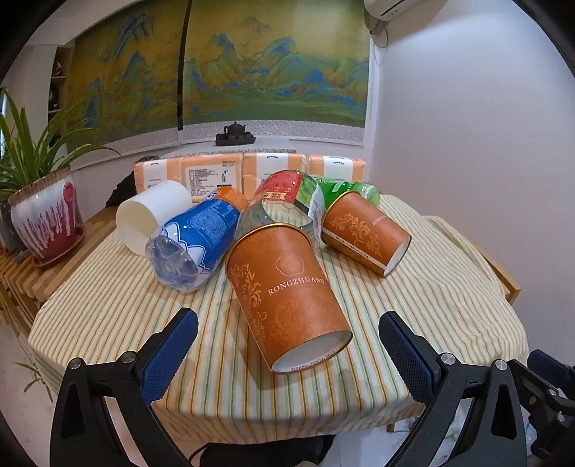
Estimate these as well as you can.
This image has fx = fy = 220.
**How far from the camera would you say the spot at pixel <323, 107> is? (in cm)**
147.9 cm

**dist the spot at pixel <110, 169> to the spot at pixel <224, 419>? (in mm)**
2322 mm

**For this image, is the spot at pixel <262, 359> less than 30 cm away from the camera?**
yep

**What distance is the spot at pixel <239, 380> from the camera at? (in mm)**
125 mm

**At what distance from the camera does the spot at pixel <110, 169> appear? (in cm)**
150.8 cm

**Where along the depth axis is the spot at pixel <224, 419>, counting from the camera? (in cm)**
10.2 cm

